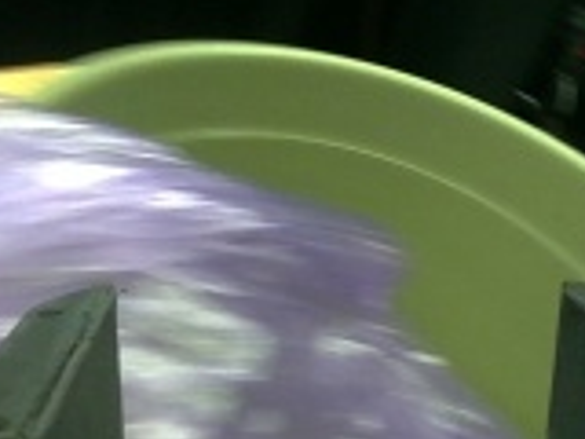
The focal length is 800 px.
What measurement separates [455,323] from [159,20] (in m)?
1.422

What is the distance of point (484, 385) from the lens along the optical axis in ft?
0.996

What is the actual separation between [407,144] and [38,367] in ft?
0.781

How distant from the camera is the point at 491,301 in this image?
299 mm

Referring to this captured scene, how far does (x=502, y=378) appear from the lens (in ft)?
0.977

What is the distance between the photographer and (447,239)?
0.305 metres

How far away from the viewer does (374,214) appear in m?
0.310

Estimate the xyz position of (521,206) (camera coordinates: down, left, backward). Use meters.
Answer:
(-0.004, -0.082, -0.290)

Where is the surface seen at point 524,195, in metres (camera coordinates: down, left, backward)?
(-0.008, -0.083, -0.288)

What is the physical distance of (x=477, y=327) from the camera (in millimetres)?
304

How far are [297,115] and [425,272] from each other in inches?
3.09

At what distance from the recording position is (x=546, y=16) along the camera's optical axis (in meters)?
1.549

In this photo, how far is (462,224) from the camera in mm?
302

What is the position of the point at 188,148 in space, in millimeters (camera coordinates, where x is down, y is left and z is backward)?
(-24, 36, -279)

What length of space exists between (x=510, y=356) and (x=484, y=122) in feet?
0.284

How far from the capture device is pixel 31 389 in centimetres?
7.2
